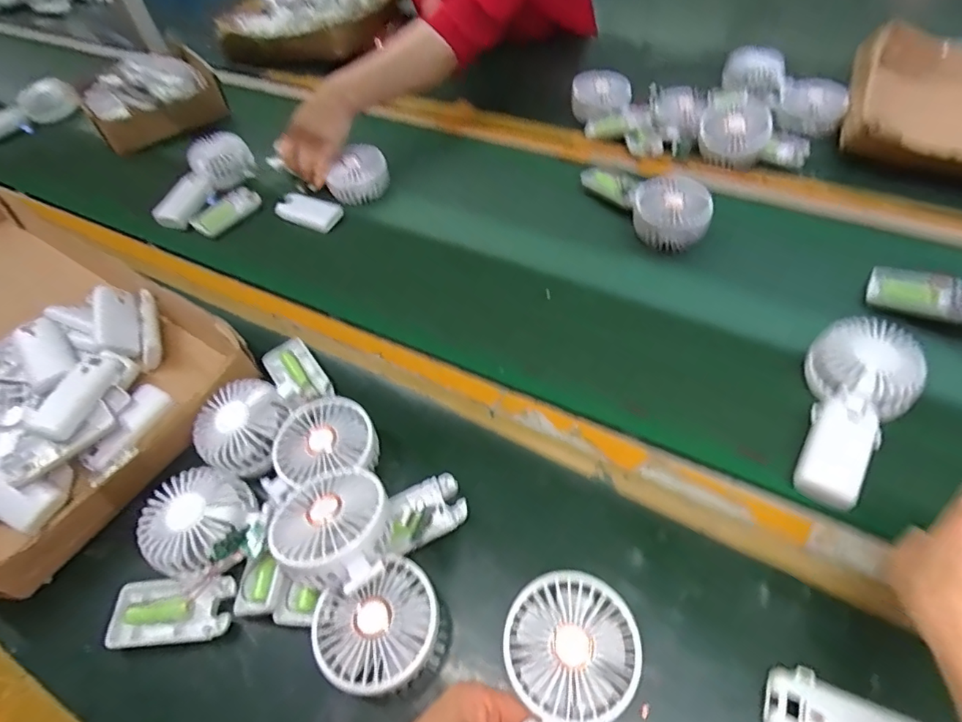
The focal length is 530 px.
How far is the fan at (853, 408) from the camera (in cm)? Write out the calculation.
Opposite edges: (893, 323), (795, 489)
Real size: about 16.9 cm
Size in the image = sqrt((893 - 795)^2 + (489 - 323)^2) = 193 px
Depth = focal length * real size / size in the image = 530 * 16.9 / 193 = 46.4 cm
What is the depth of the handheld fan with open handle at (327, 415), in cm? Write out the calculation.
Opposite edges: (295, 338), (295, 486)
Real size: about 14.1 cm
Size in the image = 486 - 338 = 148 px
Depth = focal length * real size / size in the image = 530 * 14.1 / 148 = 50.5 cm
